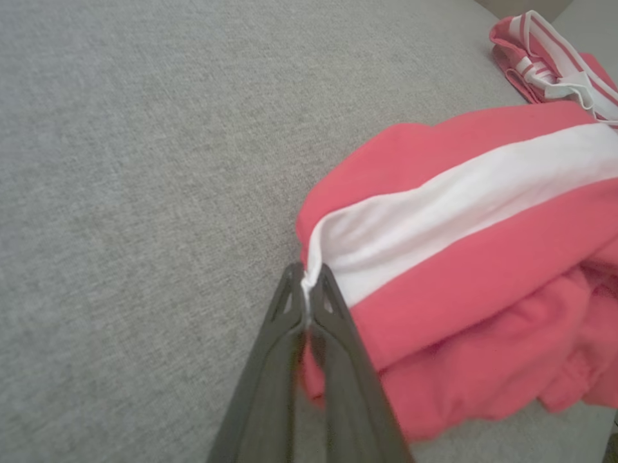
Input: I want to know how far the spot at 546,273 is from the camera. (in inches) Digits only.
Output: 3.6
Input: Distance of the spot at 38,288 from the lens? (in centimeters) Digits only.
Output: 8.2
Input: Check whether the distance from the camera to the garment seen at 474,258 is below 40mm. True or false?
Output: false
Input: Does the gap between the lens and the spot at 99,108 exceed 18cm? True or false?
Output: false
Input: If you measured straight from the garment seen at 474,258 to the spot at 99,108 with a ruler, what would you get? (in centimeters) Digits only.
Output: 14.0
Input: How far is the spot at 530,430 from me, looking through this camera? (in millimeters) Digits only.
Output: 137
